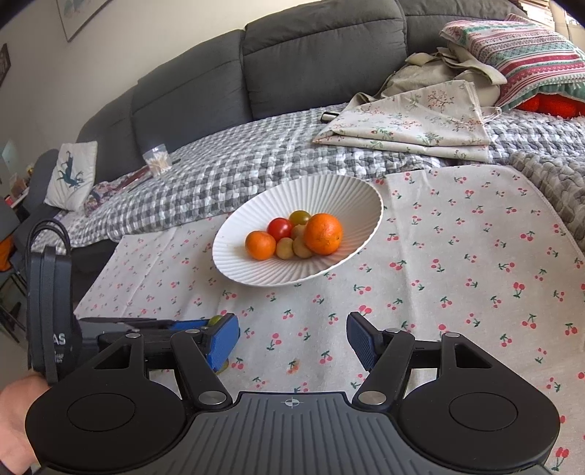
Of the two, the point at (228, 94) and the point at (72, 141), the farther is the point at (72, 141).
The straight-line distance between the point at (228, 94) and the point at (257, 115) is 0.146 m.
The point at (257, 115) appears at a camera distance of 0.890 m.
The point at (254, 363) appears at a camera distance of 0.240 m.
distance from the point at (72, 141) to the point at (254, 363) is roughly 1.979 m
